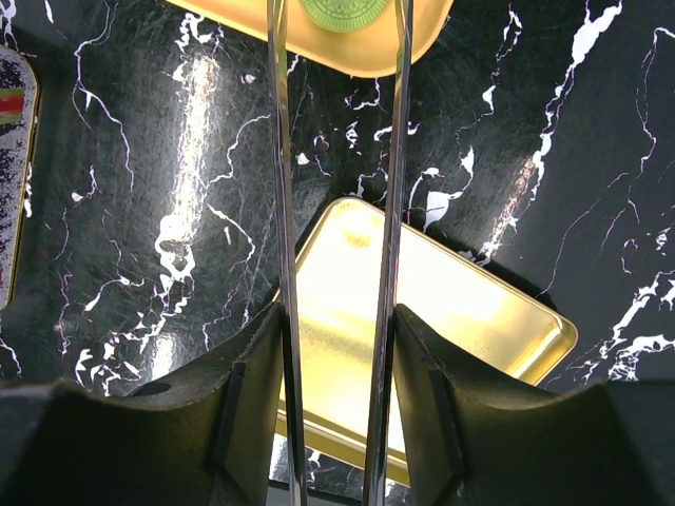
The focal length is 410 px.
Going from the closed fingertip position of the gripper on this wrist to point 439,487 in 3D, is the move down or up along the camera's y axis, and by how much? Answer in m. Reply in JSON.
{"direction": "down", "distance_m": 0.024}

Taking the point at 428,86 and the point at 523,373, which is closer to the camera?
the point at 428,86

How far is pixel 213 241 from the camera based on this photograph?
9.83 inches

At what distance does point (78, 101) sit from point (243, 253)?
0.119 m

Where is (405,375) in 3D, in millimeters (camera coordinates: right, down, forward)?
(18, 33, 116)

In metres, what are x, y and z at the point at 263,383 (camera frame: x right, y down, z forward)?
(-0.020, 0.032, 0.106)

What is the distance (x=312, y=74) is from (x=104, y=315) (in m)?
0.206

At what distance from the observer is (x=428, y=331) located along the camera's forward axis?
111mm

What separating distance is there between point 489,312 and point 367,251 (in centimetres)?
8.9

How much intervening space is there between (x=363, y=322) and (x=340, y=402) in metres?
0.070

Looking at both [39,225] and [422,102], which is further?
[39,225]

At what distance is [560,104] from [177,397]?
0.225 metres

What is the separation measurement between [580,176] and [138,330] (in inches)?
11.42

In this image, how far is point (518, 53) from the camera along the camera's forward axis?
20.2cm

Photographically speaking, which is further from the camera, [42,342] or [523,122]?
[42,342]

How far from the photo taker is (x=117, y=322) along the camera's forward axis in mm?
276

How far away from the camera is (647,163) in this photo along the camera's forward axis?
0.222 metres

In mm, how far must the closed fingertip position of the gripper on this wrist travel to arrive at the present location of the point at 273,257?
113

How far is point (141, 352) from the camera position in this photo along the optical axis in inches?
11.26

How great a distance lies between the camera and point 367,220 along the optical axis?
23.9cm

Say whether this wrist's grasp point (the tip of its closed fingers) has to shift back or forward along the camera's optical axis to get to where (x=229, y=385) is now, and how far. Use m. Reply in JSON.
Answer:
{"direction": "back", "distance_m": 0.071}

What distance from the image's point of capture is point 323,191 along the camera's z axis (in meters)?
0.235

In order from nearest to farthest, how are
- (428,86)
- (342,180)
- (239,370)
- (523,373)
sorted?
(239,370)
(428,86)
(342,180)
(523,373)

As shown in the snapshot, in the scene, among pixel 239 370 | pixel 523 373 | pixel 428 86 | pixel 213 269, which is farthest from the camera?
pixel 523 373

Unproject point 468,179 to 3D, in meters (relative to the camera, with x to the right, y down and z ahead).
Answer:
(0.071, -0.043, 0.229)

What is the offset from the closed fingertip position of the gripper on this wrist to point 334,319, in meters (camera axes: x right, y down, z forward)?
(-0.003, 0.021, 0.118)

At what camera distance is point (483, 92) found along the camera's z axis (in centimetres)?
21.0
